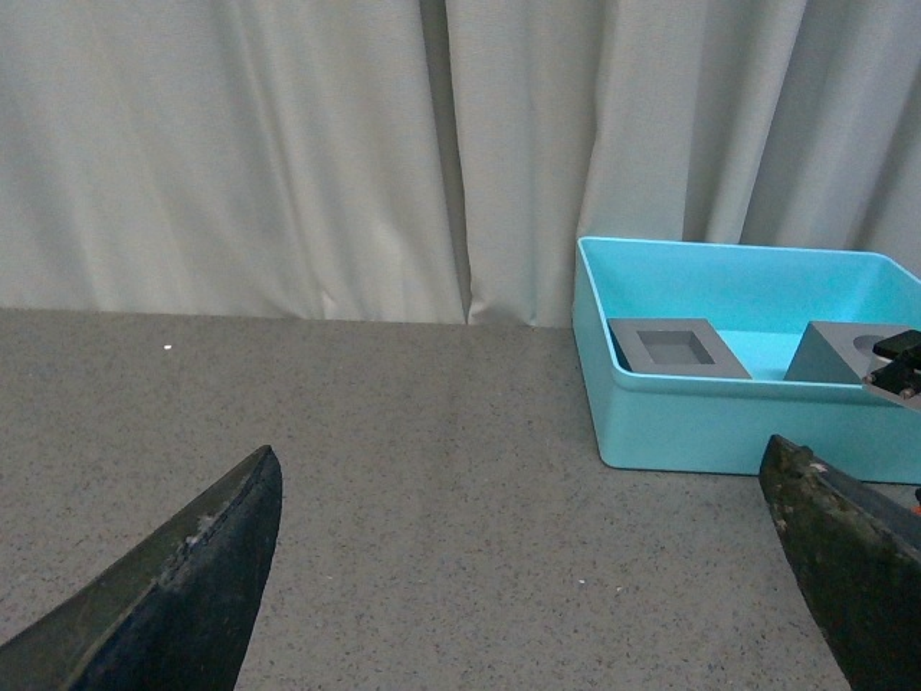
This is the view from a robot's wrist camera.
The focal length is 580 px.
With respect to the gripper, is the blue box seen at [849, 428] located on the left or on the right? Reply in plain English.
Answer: That's right.
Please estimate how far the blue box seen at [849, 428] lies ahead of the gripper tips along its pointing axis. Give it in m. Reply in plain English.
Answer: That'd be 0.261 m.
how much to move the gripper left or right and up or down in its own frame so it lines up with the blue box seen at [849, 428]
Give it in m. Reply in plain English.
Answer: It's 0.282 m to the right and 0.194 m down in the gripper's frame.
